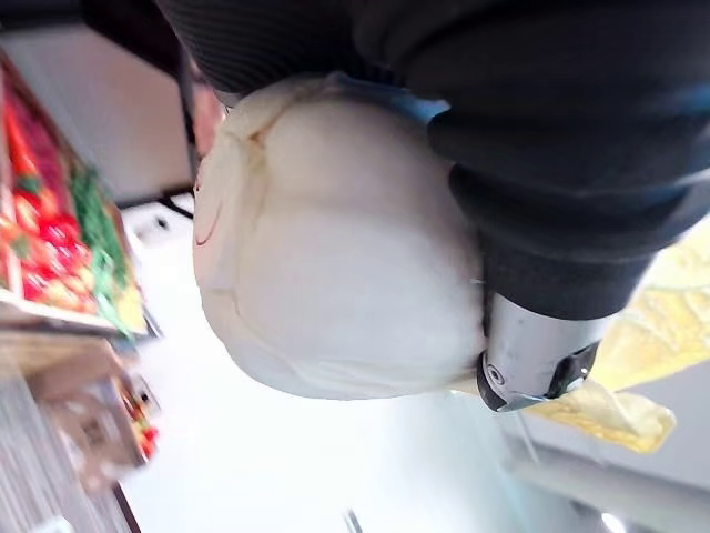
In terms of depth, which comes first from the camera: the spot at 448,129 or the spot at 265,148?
the spot at 448,129
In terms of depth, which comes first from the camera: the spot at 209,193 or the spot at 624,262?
the spot at 624,262
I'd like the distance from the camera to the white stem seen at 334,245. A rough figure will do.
~0.09 metres
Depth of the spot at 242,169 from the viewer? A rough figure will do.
~0.09 metres
